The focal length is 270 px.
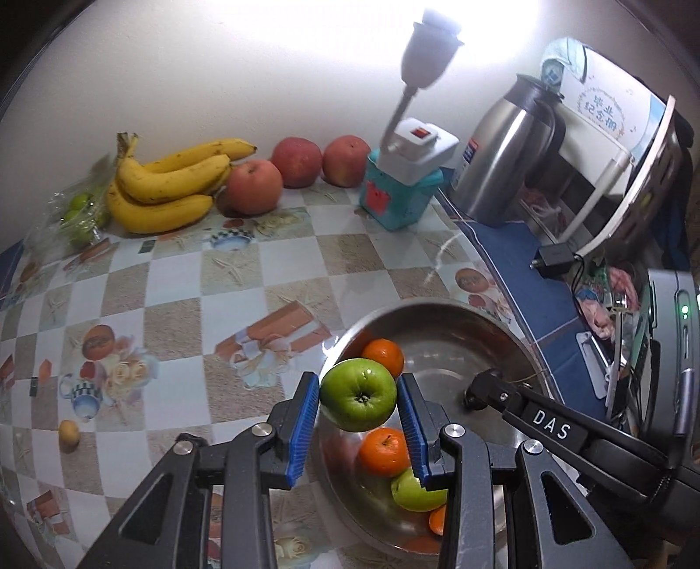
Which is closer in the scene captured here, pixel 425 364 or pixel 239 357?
pixel 239 357

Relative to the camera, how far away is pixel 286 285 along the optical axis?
25.9 cm

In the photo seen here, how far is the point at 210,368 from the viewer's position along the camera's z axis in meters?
0.202

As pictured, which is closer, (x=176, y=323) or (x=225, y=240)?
(x=176, y=323)

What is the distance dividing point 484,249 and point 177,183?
1.383 feet

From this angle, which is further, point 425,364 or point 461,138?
point 461,138

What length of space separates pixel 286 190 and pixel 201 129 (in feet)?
0.584

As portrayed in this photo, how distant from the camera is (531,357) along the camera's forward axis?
0.763ft

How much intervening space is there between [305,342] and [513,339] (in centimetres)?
20.6

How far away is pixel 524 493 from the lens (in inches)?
1.84

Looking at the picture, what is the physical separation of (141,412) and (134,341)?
7.0 centimetres

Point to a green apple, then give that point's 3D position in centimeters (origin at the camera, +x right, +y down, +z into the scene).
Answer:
(359, 393), at (0.2, 3.4, 10.5)

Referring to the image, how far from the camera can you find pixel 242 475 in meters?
0.054

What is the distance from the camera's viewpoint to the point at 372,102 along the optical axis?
345 millimetres

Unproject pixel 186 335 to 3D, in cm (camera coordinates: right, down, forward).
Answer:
(-15.4, 2.5, 21.1)

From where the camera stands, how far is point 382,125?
38.6 cm

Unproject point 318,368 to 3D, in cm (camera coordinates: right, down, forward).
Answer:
(-3.1, 5.1, 22.3)

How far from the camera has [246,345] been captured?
0.722 feet
